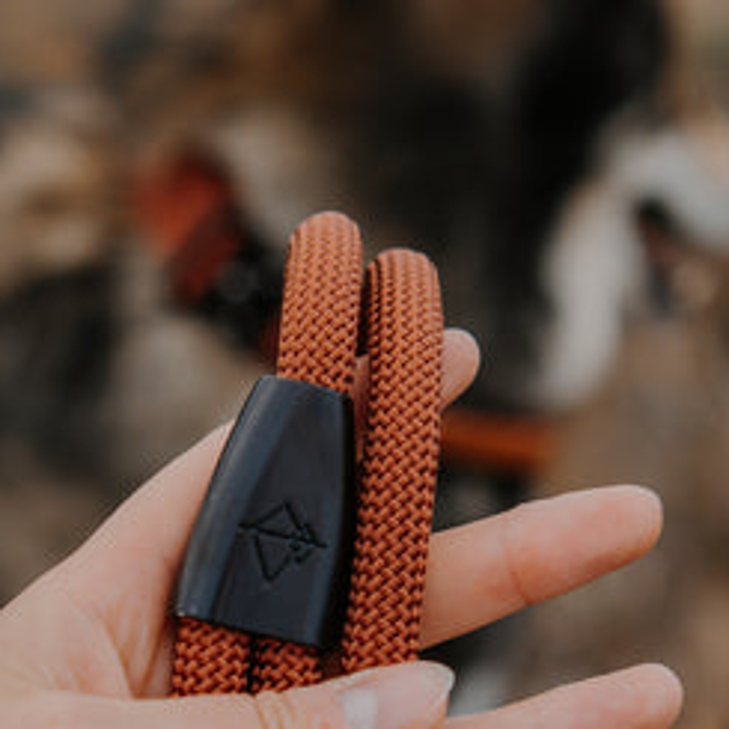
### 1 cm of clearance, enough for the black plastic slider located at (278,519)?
No.

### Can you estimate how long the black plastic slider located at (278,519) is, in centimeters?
4.3 cm.

